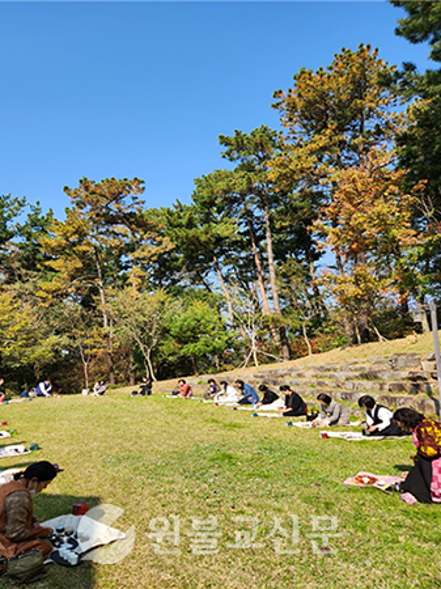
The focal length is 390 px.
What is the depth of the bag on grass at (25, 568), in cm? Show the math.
Opposite edges: (5, 569), (45, 569)
True size ≈ 32.1 cm
Size in pixels = 45 − 5 = 40 px
Distance from the camera = focal length × true size / size in pixels = 390 × 32.1 / 40 = 313.0 cm
